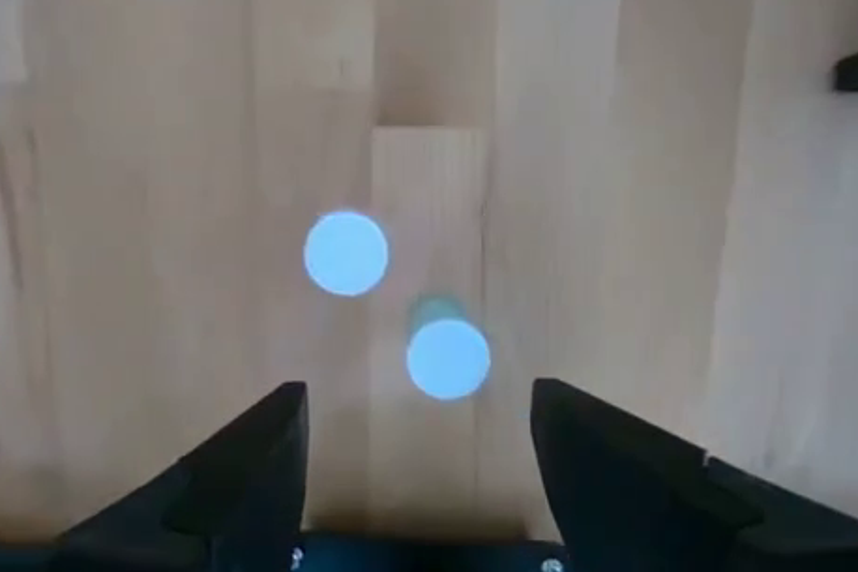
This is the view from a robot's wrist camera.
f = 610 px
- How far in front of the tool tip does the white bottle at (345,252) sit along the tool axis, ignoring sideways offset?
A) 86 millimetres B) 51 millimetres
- A
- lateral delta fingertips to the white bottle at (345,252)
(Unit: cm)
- left by 1.6 centimetres
